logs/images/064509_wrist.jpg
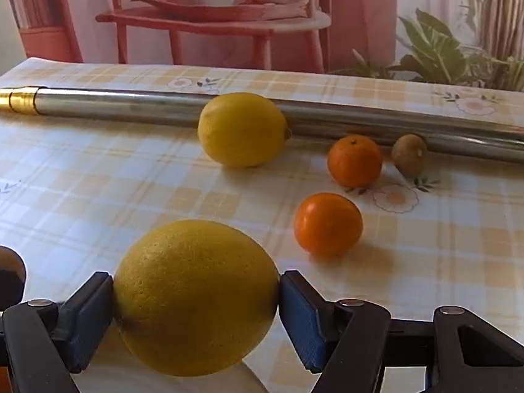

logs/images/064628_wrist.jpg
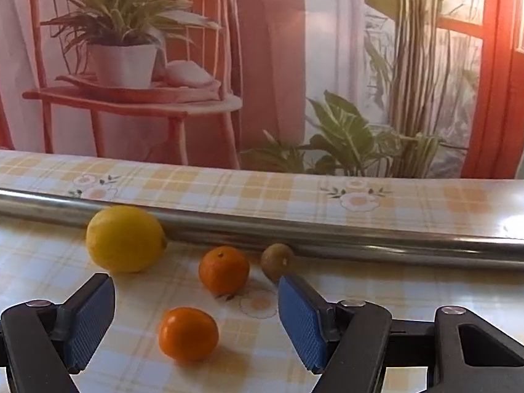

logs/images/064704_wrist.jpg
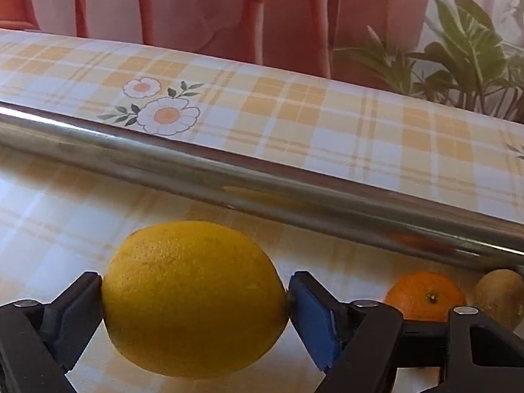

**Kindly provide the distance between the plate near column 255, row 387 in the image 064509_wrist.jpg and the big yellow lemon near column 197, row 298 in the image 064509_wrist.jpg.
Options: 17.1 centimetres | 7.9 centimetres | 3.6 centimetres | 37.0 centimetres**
7.9 centimetres

